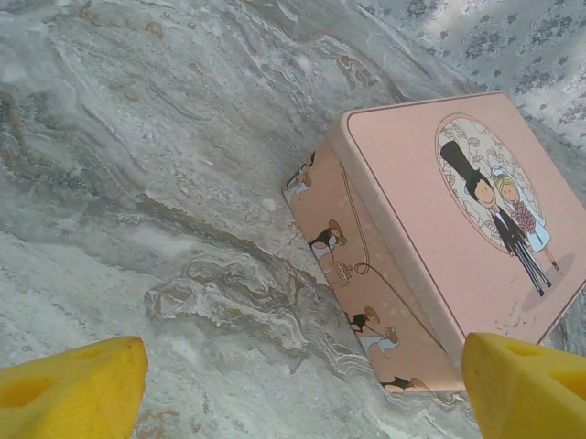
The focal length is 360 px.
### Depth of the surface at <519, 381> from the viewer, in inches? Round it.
approx. 3 inches

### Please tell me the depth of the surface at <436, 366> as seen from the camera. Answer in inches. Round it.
approx. 8 inches

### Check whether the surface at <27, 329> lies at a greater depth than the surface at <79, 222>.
no

